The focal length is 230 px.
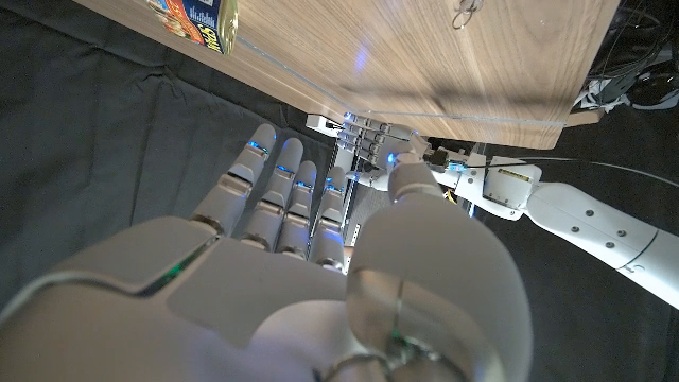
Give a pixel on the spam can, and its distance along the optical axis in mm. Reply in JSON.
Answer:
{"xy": [203, 16], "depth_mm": 266}

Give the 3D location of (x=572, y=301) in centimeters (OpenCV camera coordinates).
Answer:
(133.0, 54.3, 131.7)

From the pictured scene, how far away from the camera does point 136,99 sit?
0.56m

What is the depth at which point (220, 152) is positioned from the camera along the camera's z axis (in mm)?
753

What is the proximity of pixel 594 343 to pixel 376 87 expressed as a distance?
176.9 cm

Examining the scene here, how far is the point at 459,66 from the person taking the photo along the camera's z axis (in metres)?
0.32

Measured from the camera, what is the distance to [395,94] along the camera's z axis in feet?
1.58

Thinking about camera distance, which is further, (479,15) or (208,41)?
(208,41)

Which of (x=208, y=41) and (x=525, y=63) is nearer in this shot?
(x=525, y=63)

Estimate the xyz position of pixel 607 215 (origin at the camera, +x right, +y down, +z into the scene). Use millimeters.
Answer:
(363, 23, 314)

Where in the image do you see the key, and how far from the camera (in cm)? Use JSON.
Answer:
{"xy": [464, 16], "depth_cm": 23.3}

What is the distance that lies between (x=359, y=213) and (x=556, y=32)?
195.5cm

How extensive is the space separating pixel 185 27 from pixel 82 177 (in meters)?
0.47

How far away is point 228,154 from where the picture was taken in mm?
776

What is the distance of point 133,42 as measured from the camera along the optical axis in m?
0.53

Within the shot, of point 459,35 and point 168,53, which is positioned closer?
point 459,35

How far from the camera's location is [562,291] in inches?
52.97

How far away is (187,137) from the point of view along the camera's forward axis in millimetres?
667

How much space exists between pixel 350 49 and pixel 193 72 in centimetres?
50.6
